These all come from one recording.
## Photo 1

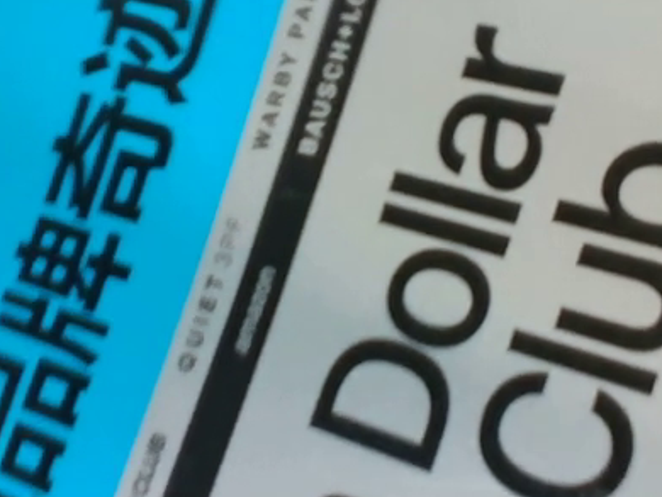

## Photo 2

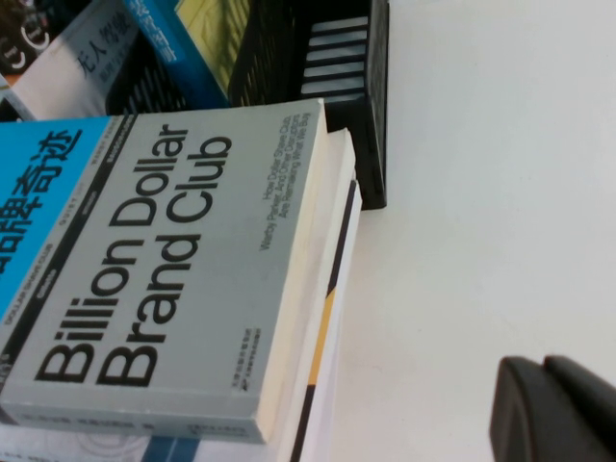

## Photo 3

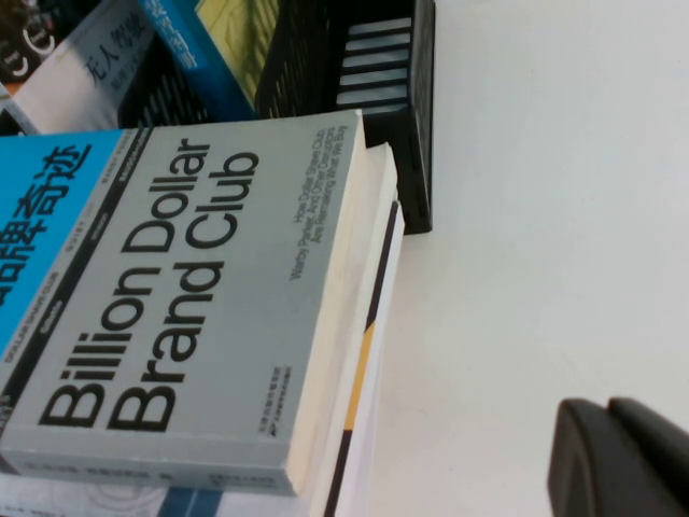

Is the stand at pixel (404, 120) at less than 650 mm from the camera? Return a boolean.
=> true
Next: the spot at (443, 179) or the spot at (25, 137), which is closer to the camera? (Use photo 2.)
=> the spot at (25, 137)
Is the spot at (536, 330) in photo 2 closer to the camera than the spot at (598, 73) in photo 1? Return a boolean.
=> false
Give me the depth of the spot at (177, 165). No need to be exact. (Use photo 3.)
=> 313 mm
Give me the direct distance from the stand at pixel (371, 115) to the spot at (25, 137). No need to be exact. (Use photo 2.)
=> 203 mm
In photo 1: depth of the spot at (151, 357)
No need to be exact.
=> 185 mm
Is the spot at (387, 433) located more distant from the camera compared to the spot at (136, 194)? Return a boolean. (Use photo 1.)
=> false
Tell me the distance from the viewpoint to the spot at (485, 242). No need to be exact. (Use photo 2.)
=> 369 mm
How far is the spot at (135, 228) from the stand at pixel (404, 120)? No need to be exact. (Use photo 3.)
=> 147 mm
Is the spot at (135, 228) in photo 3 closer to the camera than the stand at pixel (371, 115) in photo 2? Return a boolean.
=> true
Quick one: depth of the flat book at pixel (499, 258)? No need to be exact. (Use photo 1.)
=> 164 mm
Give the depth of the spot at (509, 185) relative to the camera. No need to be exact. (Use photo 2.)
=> 395 mm
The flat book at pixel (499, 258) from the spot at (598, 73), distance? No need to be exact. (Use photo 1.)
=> 33 mm
